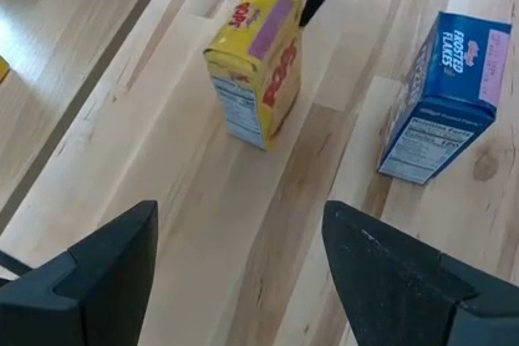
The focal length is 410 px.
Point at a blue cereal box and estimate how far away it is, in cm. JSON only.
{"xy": [446, 108], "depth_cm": 23.6}
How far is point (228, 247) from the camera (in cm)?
34.0
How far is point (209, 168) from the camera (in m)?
0.372
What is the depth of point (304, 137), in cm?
37.0
